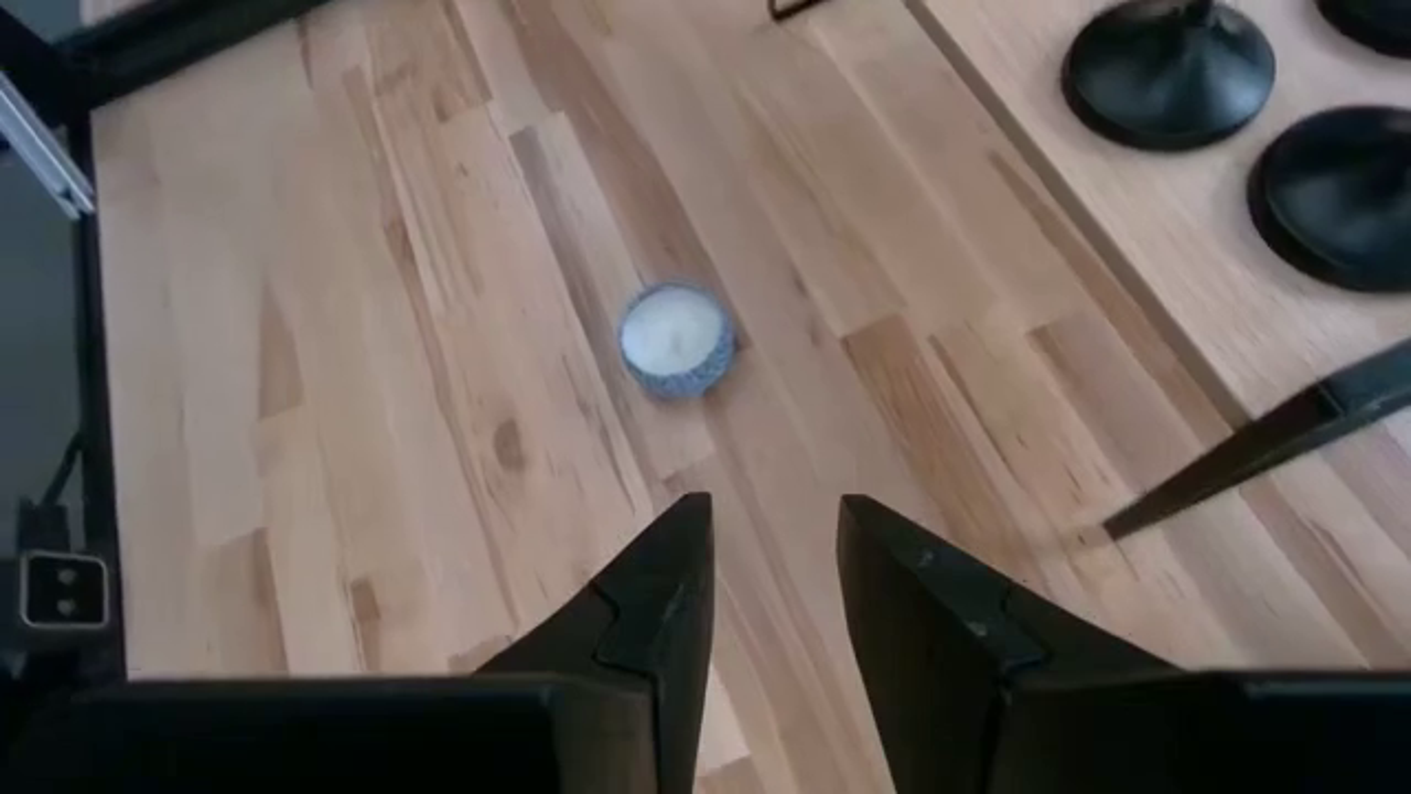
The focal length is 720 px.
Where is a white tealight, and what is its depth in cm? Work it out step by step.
Position in the image: (673, 327)
Endpoints: (637, 365), (706, 297)
Size in the image = √((706 - 637)² + (365 - 297)²) = 97 px
Physical size ≈ 5.3 cm
Distance from the camera = focal length · physical size / size in the image = 720 · 5.3 / 97 = 39.3 cm
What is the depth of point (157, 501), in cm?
44.5
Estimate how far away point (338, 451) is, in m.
0.44
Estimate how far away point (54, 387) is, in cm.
49.1
